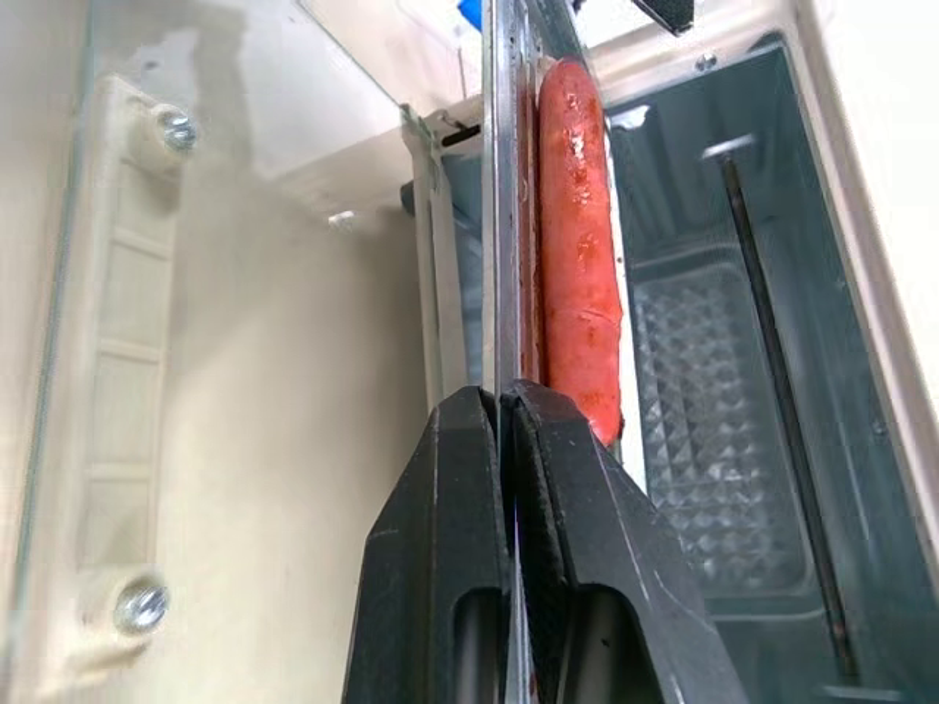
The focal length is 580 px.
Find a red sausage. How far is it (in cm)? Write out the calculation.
Pixel: (581, 311)
Endpoints: (540, 254), (612, 250)
Size in the image = √((612 - 540)² + (254 - 250)²) = 72 px
True size ≈ 1.5 cm
Distance = focal length · true size / size in the image = 580 · 1.5 / 72 = 12.1 cm
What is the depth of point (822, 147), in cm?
19.2
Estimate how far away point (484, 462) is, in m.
0.071
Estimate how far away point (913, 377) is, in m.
0.170
